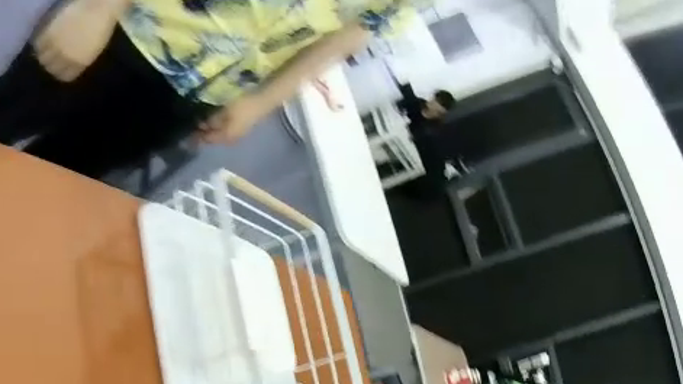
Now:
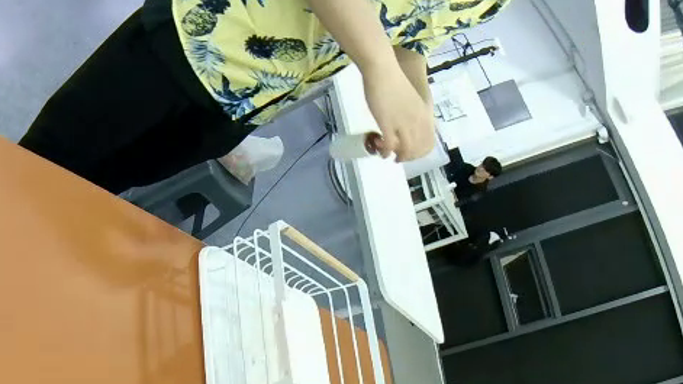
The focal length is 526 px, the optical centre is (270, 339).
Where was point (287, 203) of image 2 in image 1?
[233, 147]
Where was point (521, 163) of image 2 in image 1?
[475, 95]
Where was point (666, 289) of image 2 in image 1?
[628, 216]
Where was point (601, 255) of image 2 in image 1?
[560, 185]
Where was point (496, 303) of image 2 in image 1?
[457, 238]
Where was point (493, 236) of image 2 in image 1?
[451, 171]
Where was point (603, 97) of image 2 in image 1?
[556, 27]
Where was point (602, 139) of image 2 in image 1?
[557, 69]
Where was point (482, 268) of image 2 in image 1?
[440, 203]
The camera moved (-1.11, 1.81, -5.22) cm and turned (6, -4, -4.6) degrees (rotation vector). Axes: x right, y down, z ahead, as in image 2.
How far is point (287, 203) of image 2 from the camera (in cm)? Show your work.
Match in image 1: (233, 147)
Lens distortion: too large to triangulate
Estimated depth ≈ 271.7 cm
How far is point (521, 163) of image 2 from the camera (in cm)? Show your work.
Match in image 1: (475, 95)
Lens distortion: too large to triangulate
Estimated depth ≈ 397.1 cm
